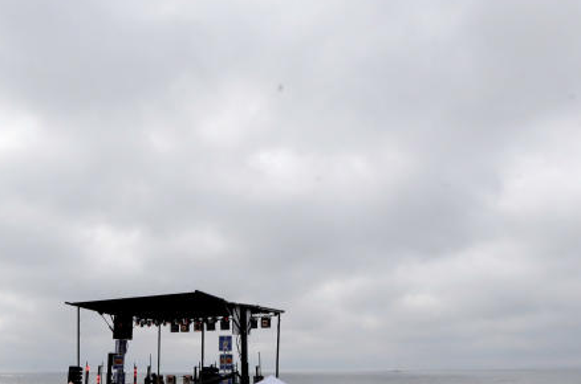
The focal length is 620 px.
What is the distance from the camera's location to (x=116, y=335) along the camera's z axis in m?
36.7

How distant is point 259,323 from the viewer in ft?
117

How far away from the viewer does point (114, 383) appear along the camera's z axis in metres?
35.5

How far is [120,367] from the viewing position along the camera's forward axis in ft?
117

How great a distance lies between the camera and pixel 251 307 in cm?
3412
